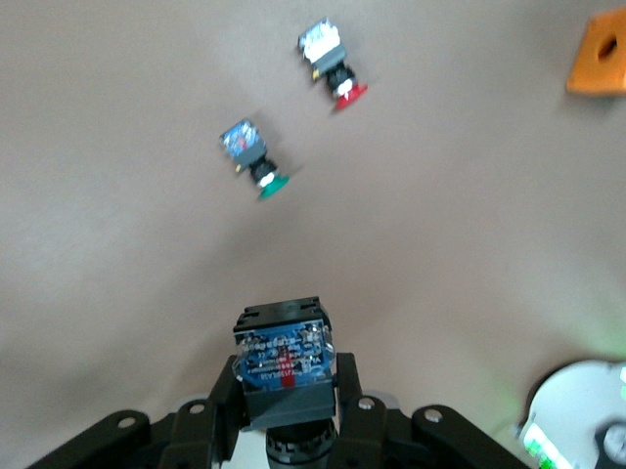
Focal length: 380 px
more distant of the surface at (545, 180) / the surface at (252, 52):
the surface at (545, 180)
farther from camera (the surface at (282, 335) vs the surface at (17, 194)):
the surface at (17, 194)
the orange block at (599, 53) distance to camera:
0.380 meters
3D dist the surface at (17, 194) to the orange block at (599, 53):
0.627 meters
